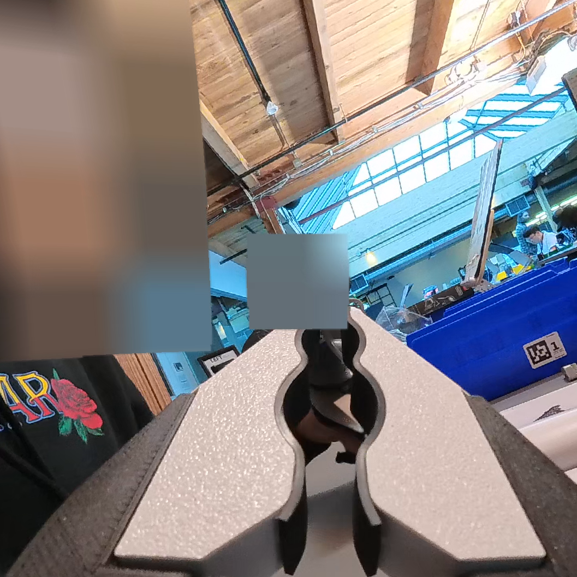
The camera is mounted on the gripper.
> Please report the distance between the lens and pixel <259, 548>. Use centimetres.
6.4 cm
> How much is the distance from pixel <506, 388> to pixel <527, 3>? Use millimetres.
6015 mm
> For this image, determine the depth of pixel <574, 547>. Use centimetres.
5.6 cm
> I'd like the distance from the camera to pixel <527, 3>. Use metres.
5.028 m
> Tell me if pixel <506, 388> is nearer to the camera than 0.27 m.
no
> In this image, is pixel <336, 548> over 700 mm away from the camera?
no
